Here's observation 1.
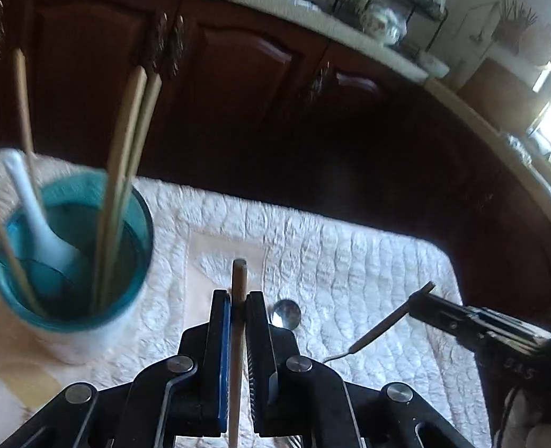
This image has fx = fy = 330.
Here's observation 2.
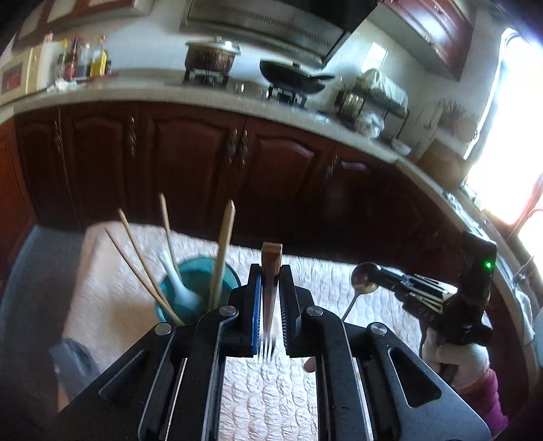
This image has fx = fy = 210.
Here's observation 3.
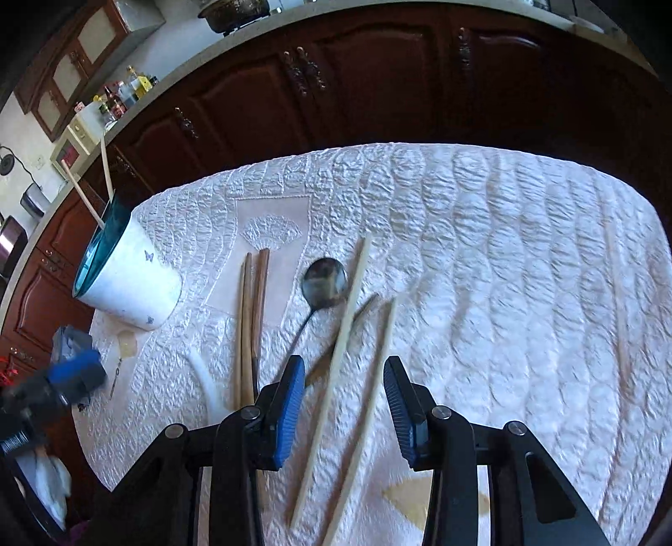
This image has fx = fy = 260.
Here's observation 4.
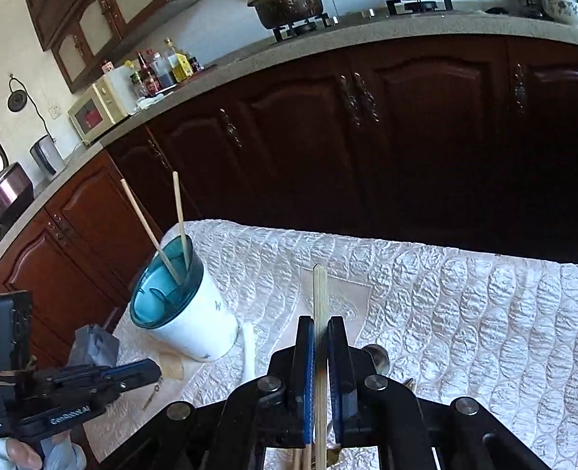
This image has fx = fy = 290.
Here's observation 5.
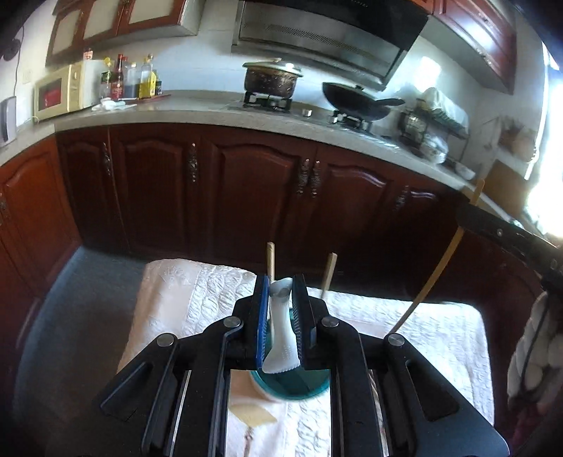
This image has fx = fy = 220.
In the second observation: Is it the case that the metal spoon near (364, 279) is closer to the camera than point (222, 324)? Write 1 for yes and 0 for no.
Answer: 0
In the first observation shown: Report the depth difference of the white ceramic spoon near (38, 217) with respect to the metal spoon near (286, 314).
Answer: -174 millimetres
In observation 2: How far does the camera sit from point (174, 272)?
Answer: 260 millimetres
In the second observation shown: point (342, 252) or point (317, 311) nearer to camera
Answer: point (317, 311)
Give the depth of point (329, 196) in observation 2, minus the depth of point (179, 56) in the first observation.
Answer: 332 millimetres
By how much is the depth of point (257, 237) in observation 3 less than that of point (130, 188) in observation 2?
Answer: 487 millimetres
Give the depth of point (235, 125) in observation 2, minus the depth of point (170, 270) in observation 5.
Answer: 315 millimetres
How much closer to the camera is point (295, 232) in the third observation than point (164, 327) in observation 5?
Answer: 58 millimetres
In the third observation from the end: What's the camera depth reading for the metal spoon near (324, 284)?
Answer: 201 millimetres
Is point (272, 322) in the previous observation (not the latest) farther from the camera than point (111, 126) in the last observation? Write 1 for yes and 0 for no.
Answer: 0
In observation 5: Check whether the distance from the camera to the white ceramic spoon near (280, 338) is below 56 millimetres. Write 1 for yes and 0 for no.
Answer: 0
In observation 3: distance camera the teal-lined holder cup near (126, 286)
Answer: 201 millimetres
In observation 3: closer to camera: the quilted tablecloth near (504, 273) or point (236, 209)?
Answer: the quilted tablecloth near (504, 273)
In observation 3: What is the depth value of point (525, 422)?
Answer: 121 millimetres
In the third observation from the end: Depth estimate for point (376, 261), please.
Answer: 213 millimetres
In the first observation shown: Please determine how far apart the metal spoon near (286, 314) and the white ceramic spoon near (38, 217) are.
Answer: 281 millimetres
